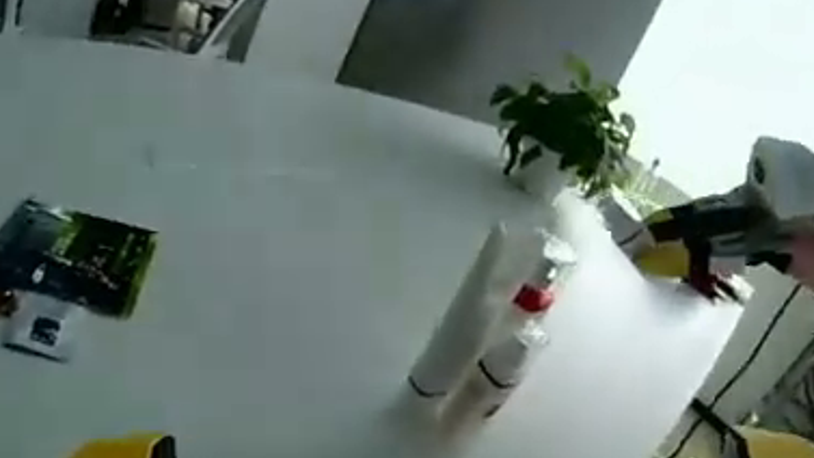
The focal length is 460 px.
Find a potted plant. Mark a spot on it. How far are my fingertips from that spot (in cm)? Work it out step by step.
Where the fingertips would meet: pixel (439, 407), depth ≈ 12.4 cm
Potted plant: pixel (564, 135), depth ≈ 102.8 cm
Forward = object depth − fingertip depth = 102.8 − 12.4 = 90.4 cm
Right of the fingertips ≈ 27.4 cm
Down from the fingertips ≈ -27.5 cm
Total distance = √(forward² + right² + down²) = √(90.4² + 27.4² + (-27.5)²) = 98.4 cm
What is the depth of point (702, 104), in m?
2.21
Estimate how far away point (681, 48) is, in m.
2.26
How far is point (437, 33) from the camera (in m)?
3.26
